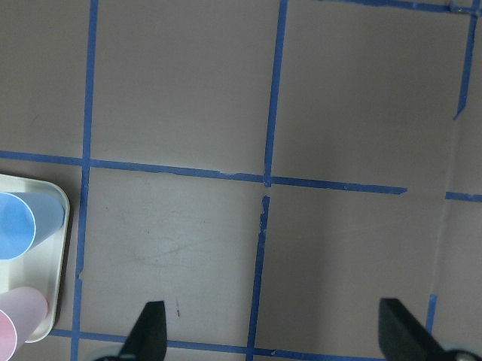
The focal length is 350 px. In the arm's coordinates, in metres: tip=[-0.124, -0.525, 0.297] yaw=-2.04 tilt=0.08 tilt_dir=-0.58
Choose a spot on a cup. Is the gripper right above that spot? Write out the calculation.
Cup: pixel (44, 219)
Going straight down, the gripper lands at: (252, 217)
Offset right in the image ≈ -0.243 m
Offset up in the image ≈ 0.013 m
Image right, in the arm's axes = (cos(yaw), sin(yaw)) = (cos(-2.04), sin(-2.04)) = (-0.452, -0.892)
Image up, in the arm's axes = (-sin(yaw), cos(yaw)) = (0.892, -0.452)
Move = offset right × image right + offset up × image up = -0.243 × (-0.452, -0.892) + 0.013 × (0.892, -0.452) = (0.121, 0.211) m
Target = tip + move = (-0.124, -0.525) + (0.121, 0.211) = (-0.003, -0.314) m
Length of the move = √(0.121² + 0.211²) = 0.243 m
Lined up (within 0.02 m)? 0.243 ≥ 0.02, so no
